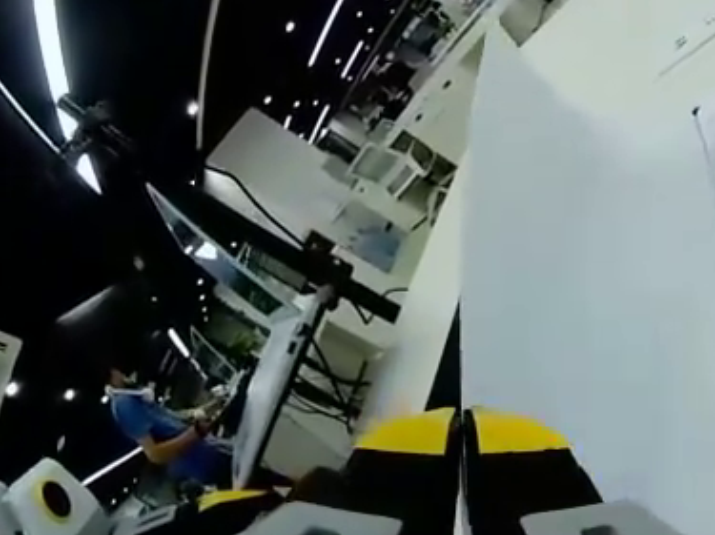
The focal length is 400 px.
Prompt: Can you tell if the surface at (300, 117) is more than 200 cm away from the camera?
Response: Yes

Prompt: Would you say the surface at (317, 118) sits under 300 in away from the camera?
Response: Yes

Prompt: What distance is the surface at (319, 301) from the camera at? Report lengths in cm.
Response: About 49.1 cm

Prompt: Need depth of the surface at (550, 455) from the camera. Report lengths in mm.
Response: About 78 mm

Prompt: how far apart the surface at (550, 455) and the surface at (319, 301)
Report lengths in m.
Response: About 0.423 m

